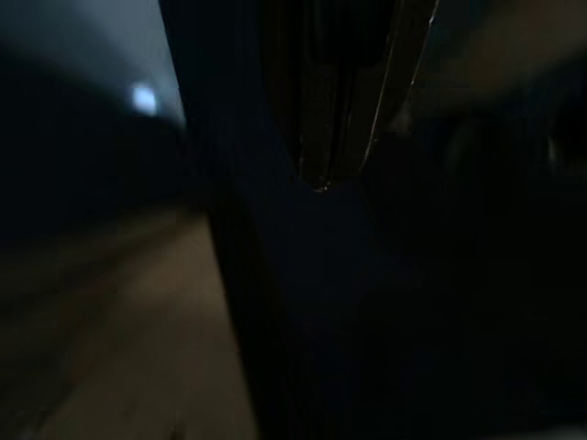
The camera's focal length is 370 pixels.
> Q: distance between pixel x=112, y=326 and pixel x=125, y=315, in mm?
35
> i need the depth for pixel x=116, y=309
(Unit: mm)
817
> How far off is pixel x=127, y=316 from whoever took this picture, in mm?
845
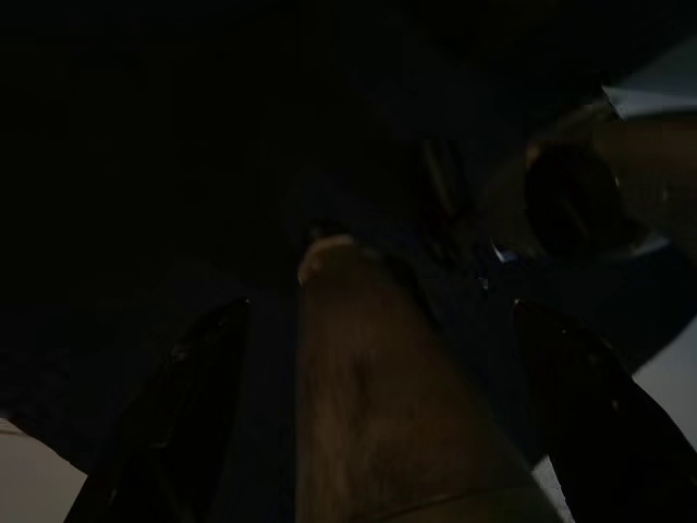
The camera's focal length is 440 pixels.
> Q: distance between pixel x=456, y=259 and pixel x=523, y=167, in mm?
322
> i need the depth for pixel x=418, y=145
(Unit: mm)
614
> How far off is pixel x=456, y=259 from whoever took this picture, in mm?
636
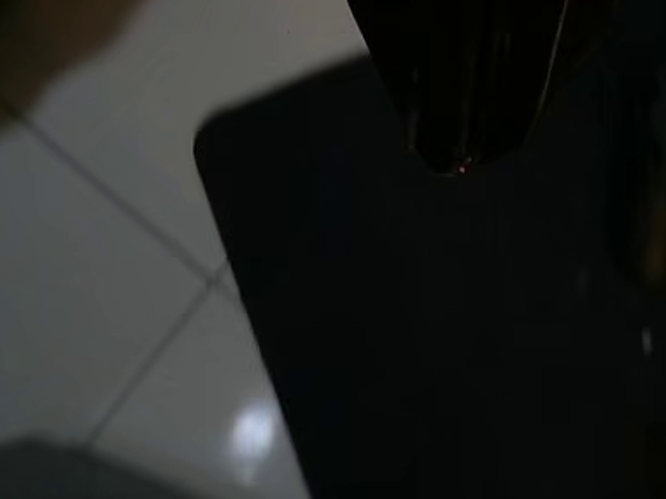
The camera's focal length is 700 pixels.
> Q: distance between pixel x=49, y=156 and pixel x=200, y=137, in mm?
188
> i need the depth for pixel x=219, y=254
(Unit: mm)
685
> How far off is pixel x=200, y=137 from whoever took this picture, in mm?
709
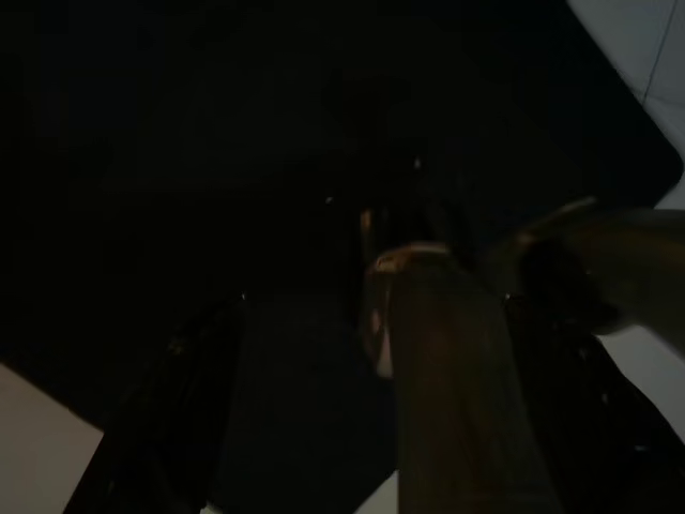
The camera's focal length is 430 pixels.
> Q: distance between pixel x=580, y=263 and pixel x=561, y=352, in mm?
250
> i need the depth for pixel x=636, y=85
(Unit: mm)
604
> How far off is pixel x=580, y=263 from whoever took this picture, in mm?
303
